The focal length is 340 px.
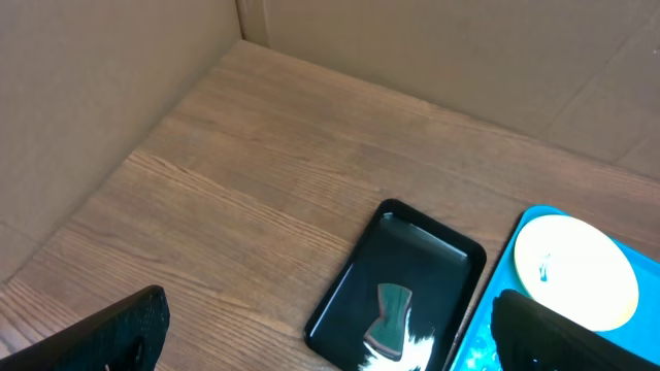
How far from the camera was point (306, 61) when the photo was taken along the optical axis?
0.792 meters

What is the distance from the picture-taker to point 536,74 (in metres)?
0.600

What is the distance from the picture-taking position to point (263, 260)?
1.794ft

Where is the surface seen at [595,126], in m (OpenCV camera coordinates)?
(0.499, -0.113, 0.626)

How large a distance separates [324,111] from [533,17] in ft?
1.319

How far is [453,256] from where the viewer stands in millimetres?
556

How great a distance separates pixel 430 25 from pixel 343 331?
1.813 feet

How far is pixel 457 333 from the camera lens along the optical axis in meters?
0.493

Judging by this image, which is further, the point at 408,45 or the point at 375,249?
the point at 408,45

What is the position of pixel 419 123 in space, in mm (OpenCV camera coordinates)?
(186, -133, 707)

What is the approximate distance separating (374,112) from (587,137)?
41.8 centimetres

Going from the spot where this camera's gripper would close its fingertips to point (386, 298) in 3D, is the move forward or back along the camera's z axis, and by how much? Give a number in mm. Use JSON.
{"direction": "forward", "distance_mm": 423}

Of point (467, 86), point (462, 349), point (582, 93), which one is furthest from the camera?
point (467, 86)

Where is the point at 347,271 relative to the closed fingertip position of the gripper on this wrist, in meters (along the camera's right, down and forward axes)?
(0.026, 0.103, 0.441)

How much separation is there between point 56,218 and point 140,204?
13.3cm

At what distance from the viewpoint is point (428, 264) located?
21.55 inches

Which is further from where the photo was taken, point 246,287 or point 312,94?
point 312,94

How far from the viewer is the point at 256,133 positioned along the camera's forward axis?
2.232 ft

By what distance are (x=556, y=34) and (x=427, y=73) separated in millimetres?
230

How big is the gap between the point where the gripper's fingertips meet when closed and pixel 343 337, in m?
0.436

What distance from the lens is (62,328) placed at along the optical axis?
48.8 centimetres

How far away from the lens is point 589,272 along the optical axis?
0.543 metres

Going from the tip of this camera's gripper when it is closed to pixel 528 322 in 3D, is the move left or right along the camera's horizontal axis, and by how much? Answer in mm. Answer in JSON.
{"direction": "right", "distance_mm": 47}

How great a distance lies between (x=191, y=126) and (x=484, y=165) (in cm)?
59.4

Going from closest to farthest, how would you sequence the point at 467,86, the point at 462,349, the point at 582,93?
the point at 462,349 < the point at 582,93 < the point at 467,86

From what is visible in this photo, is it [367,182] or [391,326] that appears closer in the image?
[391,326]

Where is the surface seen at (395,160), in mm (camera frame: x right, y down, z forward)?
(126, -51, 656)
